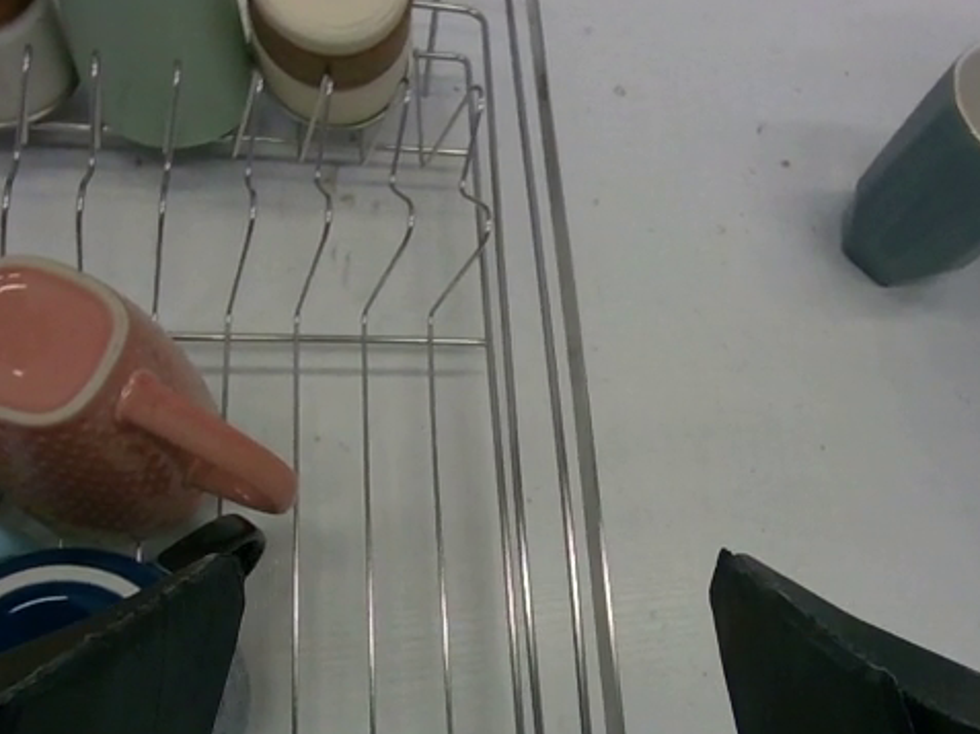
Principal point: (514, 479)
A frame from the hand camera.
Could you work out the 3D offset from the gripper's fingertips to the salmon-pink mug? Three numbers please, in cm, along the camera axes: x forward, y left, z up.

(7.4, 11.6, 4.8)

